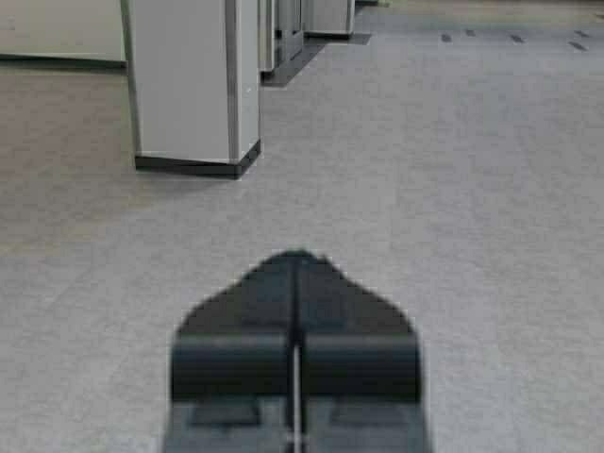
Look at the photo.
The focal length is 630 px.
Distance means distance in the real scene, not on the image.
1. What's the length of the vector from the point at <549, 298> to the point at <567, 59>? Answer in a sentence.
As the crow flies, the point at <549, 298> to the point at <567, 59> is 5.3 m.
2. Depth to the point at <421, 202>, please. Answer in a sentence.
The range from the camera to the point at <421, 202> is 2.9 m.
3. what depth is the point at <549, 298> at
Answer in a sentence.
The distance from the camera to the point at <549, 298> is 2.2 m.
4. How far does the camera sit from the point at <567, 59>? Answer in a sentence.
Relative to the camera, the point at <567, 59> sits at a depth of 6.6 m.
5. As seen in the photo, which lies farther from the camera: the point at <407, 43> or the point at <335, 214>? Answer in a sentence.
Of the point at <407, 43> and the point at <335, 214>, the more distant from the viewpoint is the point at <407, 43>.
